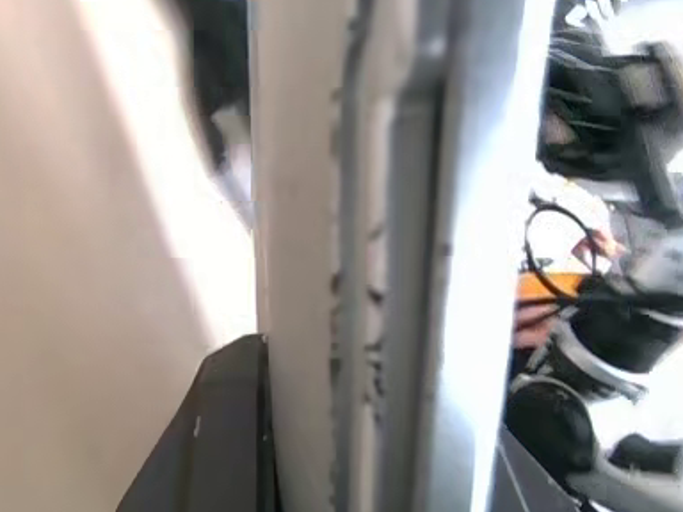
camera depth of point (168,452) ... 6.6 cm
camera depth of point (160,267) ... 26.6 cm
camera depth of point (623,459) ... 46.5 cm
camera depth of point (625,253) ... 42.7 cm
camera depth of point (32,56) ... 22.7 cm
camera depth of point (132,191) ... 26.4 cm
